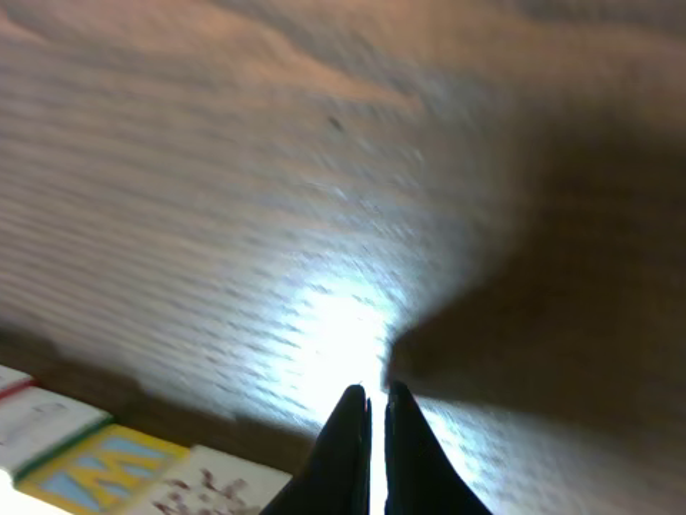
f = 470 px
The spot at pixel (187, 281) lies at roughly 12 centimeters from the camera.
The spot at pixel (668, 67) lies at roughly 8 centimeters from the camera.
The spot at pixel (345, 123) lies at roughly 10 centimeters from the camera.
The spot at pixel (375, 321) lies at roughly 10 centimeters from the camera.
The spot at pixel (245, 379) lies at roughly 12 centimeters from the camera.
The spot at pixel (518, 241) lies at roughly 9 centimeters from the camera.
